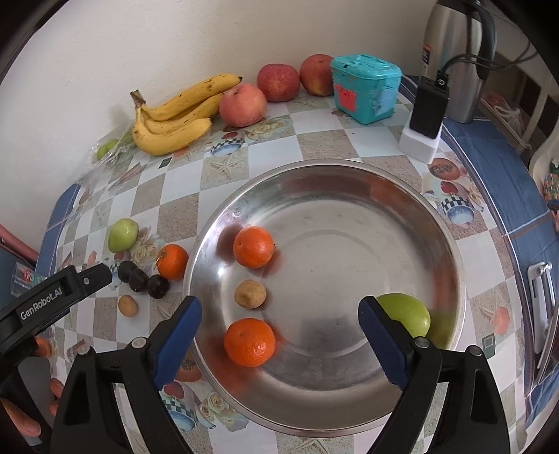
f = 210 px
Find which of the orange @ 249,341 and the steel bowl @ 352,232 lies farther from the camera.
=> steel bowl
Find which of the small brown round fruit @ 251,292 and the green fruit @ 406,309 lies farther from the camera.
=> small brown round fruit
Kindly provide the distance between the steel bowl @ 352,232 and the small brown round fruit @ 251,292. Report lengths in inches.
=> 4.2
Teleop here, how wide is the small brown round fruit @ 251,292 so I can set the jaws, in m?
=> 0.025
